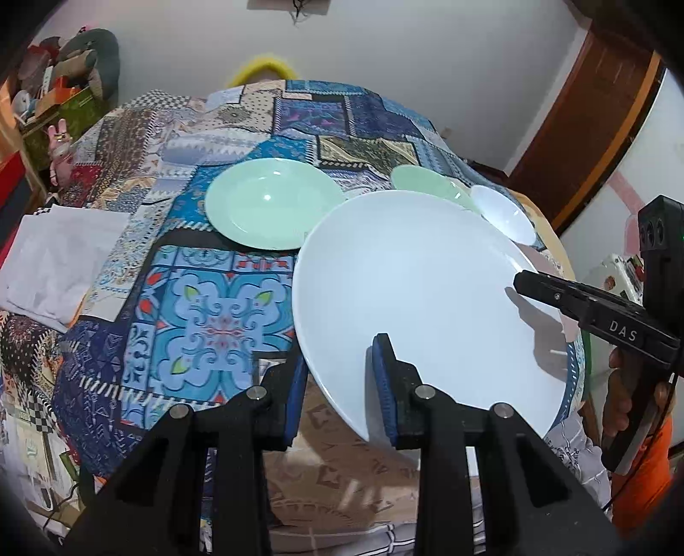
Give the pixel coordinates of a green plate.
[274, 201]
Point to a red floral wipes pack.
I can't see the red floral wipes pack here.
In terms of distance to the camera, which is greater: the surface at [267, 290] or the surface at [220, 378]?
the surface at [267, 290]
